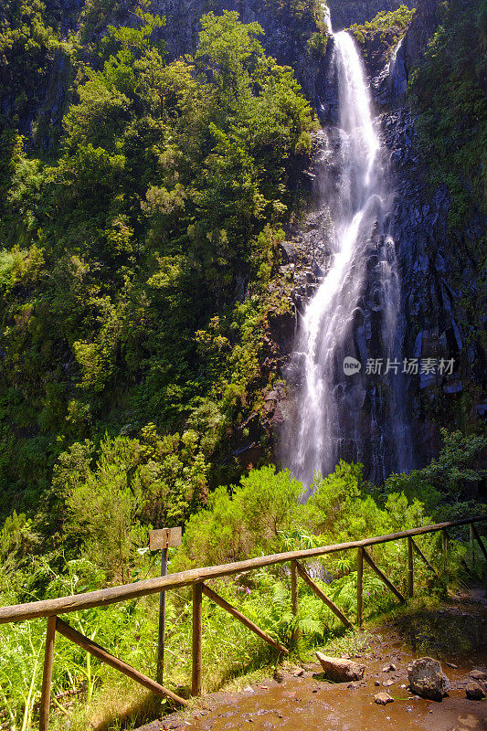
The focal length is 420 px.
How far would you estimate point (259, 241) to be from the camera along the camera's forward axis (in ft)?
50.2

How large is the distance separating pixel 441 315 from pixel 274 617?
33.7 ft

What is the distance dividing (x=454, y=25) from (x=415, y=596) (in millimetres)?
18214

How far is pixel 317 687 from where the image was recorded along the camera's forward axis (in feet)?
11.4

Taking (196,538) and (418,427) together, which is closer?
(196,538)

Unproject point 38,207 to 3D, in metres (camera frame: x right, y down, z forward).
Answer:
(-11.06, -8.52, 22.62)

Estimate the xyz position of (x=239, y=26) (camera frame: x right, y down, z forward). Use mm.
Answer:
(-180, -16642, 20578)

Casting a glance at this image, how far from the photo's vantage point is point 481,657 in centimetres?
404

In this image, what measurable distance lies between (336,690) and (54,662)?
95.5 inches

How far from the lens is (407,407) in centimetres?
1161

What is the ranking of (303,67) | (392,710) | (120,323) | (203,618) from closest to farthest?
(392,710) → (203,618) → (120,323) → (303,67)

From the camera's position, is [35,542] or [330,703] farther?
[35,542]

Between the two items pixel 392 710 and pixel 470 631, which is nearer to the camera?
pixel 392 710

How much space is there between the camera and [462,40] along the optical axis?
558 inches

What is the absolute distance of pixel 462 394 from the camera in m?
11.0

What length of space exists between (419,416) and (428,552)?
19.3 ft

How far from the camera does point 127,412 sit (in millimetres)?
14492

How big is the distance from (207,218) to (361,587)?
14.3m

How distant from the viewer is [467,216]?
41.7ft

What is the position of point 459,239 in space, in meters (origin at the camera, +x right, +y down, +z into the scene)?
(6.52, -3.80, 12.66)

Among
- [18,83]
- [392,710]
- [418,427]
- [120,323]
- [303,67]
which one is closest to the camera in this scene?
[392,710]

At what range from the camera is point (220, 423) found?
1212 cm

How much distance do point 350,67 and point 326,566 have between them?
24271 mm
